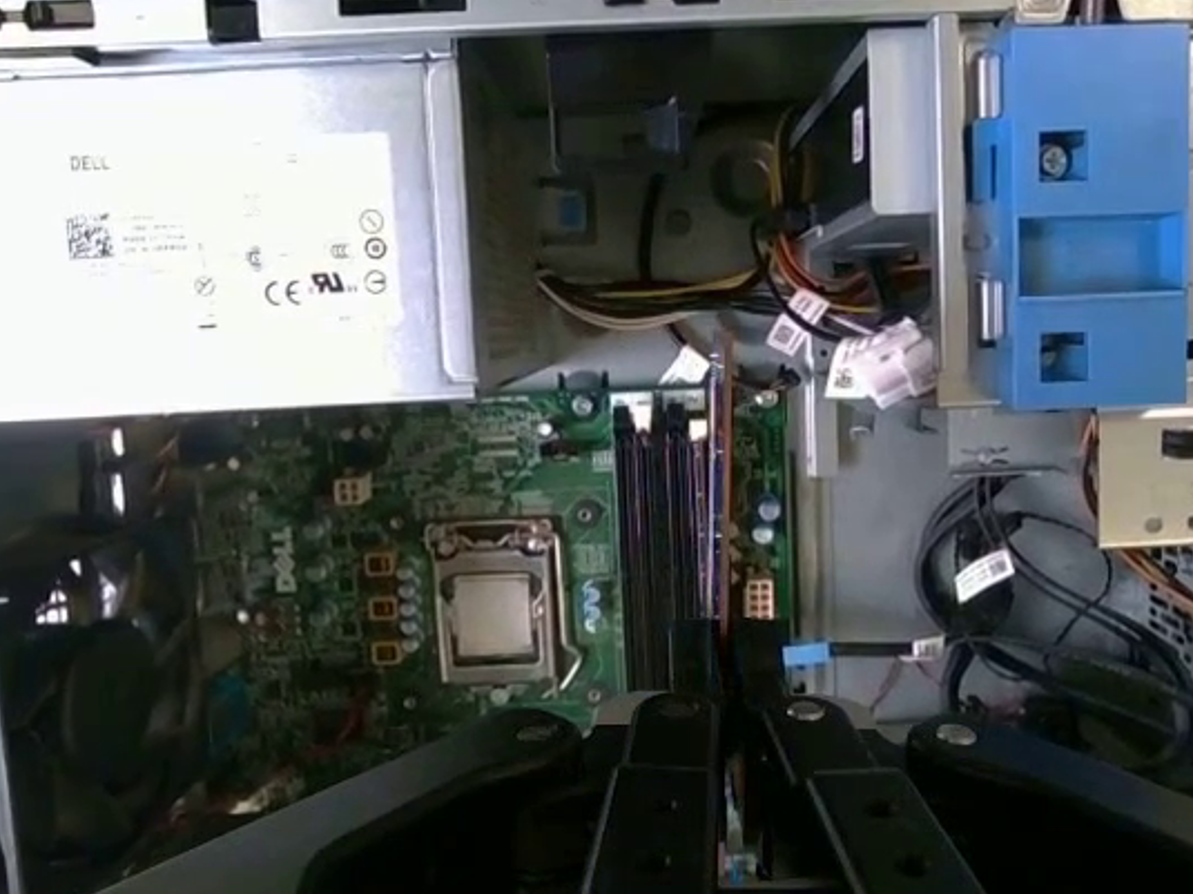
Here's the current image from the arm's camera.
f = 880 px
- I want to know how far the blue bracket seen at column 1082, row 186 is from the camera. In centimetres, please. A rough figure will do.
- roughly 19 centimetres
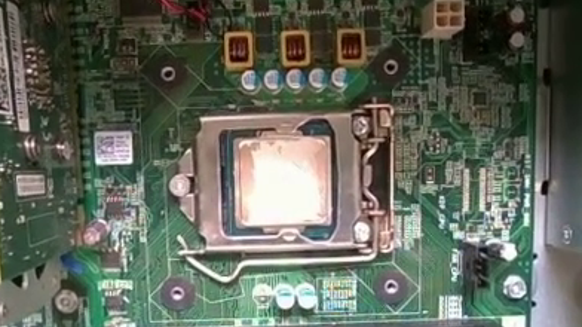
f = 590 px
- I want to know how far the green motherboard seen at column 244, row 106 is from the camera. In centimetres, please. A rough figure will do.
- roughly 20 centimetres
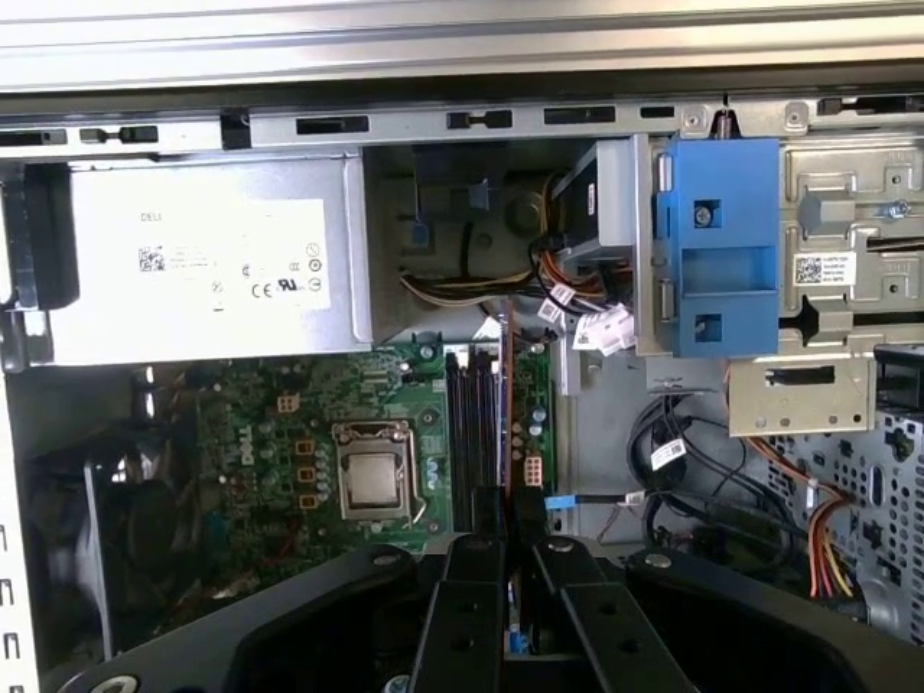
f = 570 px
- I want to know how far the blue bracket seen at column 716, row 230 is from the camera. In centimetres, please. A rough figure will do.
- roughly 21 centimetres
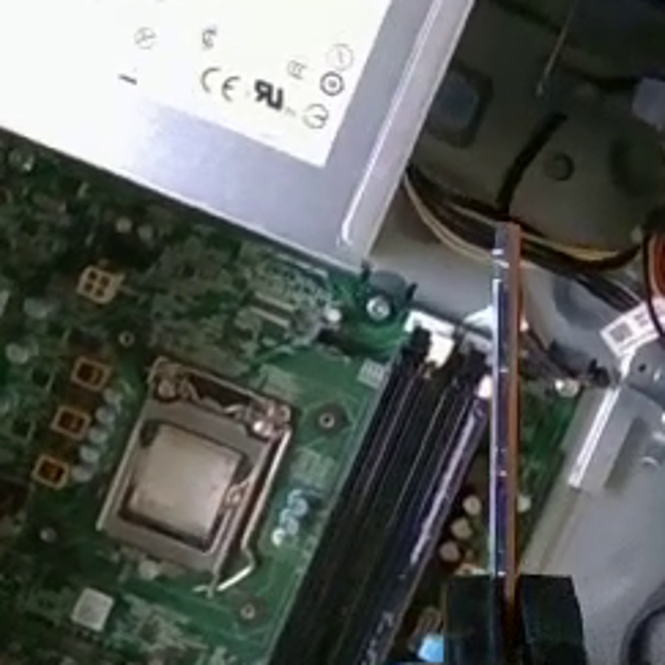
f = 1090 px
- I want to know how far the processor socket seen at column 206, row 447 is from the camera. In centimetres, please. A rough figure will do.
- roughly 38 centimetres
